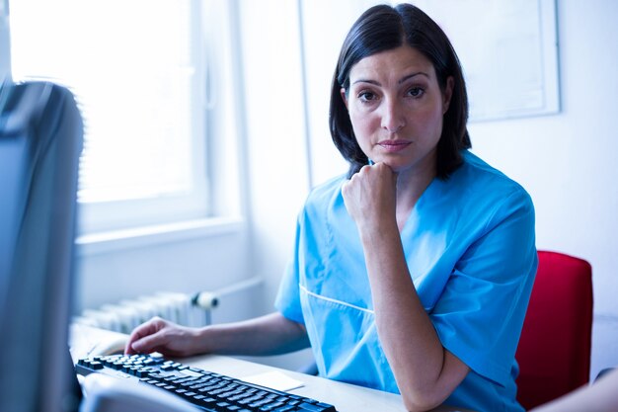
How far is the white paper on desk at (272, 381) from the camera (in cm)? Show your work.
Opposite edges: (241, 378), (303, 385)
Physical size ≈ 10.7 cm
Apparent size = √((303 - 241)² + (385 - 378)²) = 62 px
Focal length ≈ 600 px
Distance = focal length × physical size / apparent size = 600 × 10.7 / 62 = 103.5 cm
